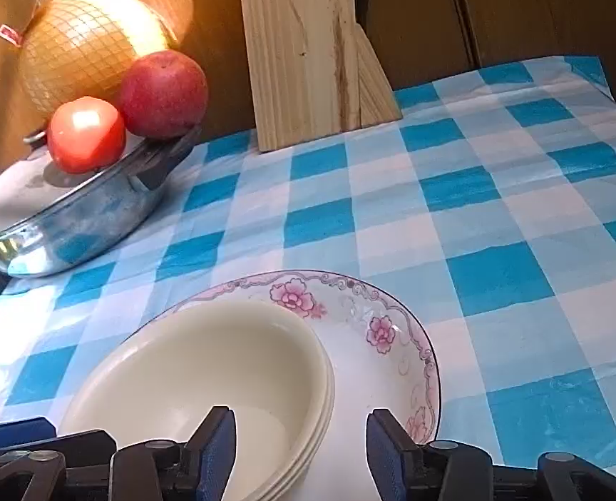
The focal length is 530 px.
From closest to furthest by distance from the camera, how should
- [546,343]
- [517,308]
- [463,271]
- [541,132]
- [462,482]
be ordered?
1. [462,482]
2. [546,343]
3. [517,308]
4. [463,271]
5. [541,132]

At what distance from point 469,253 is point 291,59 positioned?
28.7 centimetres

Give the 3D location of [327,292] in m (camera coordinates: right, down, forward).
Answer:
(0.010, 0.021, 0.261)

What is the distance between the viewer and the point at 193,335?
0.232 m

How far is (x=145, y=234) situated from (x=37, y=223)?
0.109 m

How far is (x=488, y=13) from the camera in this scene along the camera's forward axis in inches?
21.03

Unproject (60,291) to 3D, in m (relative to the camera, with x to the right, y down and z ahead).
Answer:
(-0.231, 0.035, 0.460)

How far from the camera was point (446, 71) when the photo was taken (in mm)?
583

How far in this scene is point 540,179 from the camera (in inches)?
14.63

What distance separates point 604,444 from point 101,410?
8.64 inches

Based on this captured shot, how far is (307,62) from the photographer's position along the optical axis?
50.8 cm

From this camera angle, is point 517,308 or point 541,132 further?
point 541,132

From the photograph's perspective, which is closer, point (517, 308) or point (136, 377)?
point (136, 377)

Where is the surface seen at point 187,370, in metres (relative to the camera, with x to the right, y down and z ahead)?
(-0.054, 0.053, 0.231)

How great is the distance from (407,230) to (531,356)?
0.474 ft

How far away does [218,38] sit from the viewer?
567 mm

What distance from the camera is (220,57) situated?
1.906ft

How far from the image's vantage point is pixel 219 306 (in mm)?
231

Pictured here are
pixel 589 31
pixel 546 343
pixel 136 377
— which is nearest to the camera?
pixel 136 377

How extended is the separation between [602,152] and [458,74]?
0.802 feet

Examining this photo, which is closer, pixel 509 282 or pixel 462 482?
pixel 462 482

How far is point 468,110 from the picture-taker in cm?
50.8

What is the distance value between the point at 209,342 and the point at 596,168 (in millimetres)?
315
